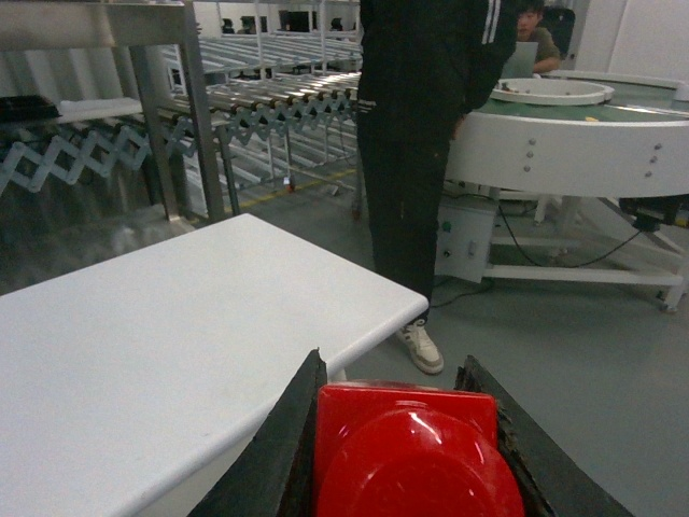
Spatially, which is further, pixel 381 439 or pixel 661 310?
pixel 661 310

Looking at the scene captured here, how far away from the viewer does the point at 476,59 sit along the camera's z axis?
1.299 metres

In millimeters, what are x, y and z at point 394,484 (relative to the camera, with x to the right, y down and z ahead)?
(6, 30, 61)

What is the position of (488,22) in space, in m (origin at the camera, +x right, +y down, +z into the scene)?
(0.403, -0.724, 1.247)

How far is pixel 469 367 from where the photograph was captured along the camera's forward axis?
0.088 meters

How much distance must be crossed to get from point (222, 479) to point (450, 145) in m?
1.569

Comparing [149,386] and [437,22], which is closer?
[149,386]

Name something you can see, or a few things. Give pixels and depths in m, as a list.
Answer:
- red block (415, 458): 0.062 m

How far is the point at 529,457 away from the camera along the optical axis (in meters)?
0.069

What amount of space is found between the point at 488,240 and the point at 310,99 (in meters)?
1.163

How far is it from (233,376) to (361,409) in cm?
46.8

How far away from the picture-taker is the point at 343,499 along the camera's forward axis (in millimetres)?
62

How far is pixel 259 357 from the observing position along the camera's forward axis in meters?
0.540

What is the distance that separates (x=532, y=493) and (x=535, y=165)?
1.527m

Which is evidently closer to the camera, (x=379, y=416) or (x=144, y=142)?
(x=379, y=416)

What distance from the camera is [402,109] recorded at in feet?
4.428

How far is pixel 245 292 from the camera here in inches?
26.52

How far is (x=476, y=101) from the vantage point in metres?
1.382
